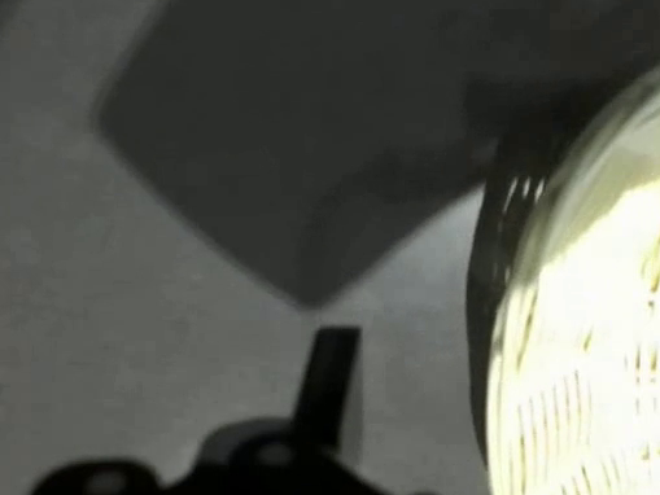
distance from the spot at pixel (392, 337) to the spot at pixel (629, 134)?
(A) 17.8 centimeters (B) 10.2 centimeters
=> (B)
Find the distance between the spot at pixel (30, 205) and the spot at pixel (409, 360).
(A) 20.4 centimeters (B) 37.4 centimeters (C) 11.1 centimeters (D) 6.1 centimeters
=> (C)
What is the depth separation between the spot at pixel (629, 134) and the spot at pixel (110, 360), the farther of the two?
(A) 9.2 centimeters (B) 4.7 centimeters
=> (A)
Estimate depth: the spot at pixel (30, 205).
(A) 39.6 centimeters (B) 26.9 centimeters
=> (B)
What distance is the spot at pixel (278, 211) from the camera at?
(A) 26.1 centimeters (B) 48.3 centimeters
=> (A)
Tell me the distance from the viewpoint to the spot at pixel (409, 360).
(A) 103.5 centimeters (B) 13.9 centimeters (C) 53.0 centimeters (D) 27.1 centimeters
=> (D)
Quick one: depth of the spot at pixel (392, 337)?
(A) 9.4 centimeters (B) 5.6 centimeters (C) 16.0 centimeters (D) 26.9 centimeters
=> (D)
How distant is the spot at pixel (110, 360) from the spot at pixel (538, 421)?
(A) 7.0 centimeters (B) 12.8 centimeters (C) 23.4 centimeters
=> (B)
